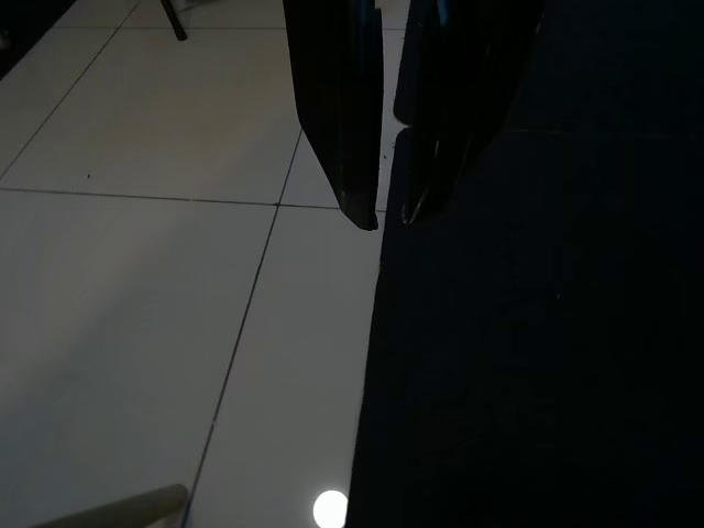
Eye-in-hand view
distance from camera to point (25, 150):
80.7cm.
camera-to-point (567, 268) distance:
51.5cm.
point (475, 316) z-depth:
49.1cm.
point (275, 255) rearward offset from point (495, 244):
8.9cm.
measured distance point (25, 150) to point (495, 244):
82.8cm.
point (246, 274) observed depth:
62.3cm.
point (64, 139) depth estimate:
81.0cm.
